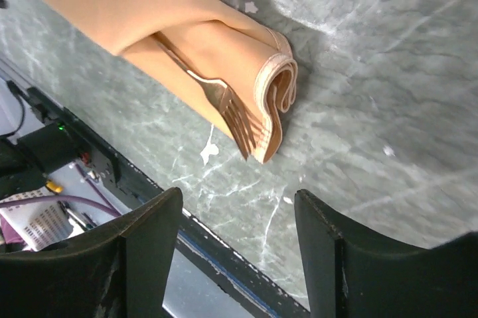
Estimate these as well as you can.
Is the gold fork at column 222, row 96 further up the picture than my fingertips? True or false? true
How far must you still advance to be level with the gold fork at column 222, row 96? 0.076 meters
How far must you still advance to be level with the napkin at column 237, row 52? 0.058 meters
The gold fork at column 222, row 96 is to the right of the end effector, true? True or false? false
